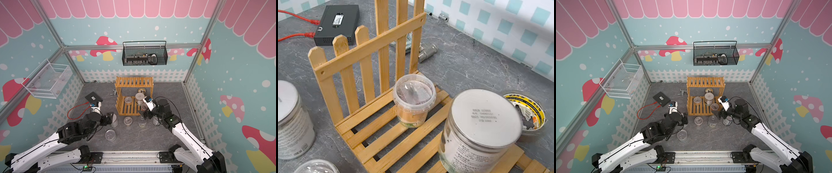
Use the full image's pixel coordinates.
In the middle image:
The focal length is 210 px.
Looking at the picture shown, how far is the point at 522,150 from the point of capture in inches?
14.36

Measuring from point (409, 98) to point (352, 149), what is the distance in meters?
0.124

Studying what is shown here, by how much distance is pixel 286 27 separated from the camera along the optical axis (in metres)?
0.581

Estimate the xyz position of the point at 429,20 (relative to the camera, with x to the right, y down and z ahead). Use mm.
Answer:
(34, -180, 648)

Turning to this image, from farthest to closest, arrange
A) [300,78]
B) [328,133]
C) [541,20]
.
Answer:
[541,20] → [300,78] → [328,133]

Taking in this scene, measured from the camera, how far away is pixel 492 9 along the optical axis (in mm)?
583

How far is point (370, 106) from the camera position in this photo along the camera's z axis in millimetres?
393

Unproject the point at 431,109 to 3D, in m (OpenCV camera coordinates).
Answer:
(0.028, 0.045, 0.419)

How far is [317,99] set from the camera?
1.369 feet

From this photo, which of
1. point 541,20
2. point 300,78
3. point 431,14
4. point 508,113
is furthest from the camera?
point 431,14

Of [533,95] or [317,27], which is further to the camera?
[317,27]

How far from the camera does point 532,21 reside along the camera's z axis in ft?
1.748

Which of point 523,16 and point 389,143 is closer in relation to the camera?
point 389,143

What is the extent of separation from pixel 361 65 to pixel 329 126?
13.9cm

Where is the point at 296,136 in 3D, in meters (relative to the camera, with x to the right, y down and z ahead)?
(-0.192, 0.074, 0.302)

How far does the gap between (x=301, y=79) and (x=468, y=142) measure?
0.392 m

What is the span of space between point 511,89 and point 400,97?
0.843 ft

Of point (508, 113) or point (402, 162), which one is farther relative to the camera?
point (402, 162)

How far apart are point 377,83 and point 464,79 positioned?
0.199 metres

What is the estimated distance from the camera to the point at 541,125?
0.405m

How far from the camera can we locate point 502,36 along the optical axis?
1.952ft

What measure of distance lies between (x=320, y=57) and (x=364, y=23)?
0.379 m

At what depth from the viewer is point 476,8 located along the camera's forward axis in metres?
0.611
